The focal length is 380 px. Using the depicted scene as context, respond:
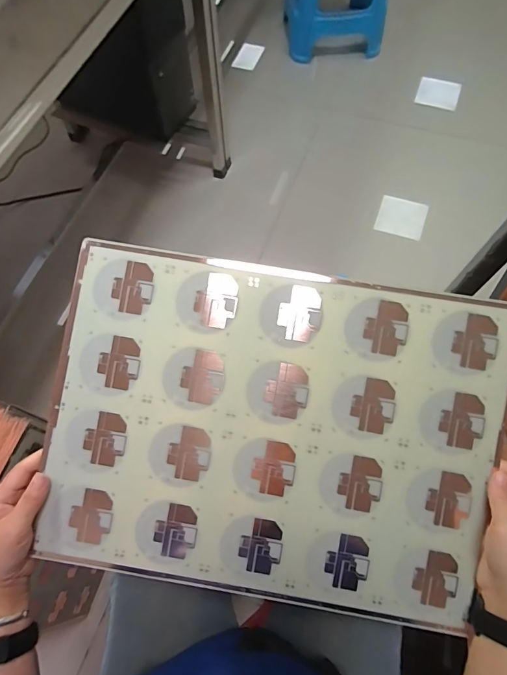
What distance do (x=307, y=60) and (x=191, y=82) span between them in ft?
1.866

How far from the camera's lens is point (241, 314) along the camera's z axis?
1.288ft

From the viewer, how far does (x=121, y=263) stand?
1.322 ft

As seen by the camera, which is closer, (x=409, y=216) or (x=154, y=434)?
(x=154, y=434)

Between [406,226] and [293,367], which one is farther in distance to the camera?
[406,226]

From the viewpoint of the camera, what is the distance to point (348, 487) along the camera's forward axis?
0.366 metres

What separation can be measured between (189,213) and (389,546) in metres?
1.119

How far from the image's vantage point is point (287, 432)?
377 millimetres

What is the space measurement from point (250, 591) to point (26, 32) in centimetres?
72.7

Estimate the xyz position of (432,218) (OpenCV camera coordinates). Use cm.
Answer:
(53.2, -34.3, 118.6)

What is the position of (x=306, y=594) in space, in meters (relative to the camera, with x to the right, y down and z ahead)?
(0.053, 0.258, 0.352)

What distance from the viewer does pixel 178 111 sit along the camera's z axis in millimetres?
1184

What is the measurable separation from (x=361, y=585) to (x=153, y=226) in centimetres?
111.6

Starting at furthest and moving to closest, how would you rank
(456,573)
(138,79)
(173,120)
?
1. (173,120)
2. (138,79)
3. (456,573)

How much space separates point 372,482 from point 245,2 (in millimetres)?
1882

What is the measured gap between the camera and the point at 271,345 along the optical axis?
39.0 cm

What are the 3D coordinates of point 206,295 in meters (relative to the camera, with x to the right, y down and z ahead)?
(-0.049, -0.041, 0.398)

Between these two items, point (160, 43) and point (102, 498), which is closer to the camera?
point (102, 498)

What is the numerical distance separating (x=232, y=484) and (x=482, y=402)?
0.261 m

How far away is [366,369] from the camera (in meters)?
0.381

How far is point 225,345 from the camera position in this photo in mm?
391

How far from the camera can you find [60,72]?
606 millimetres

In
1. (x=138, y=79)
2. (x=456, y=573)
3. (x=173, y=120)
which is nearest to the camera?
(x=456, y=573)
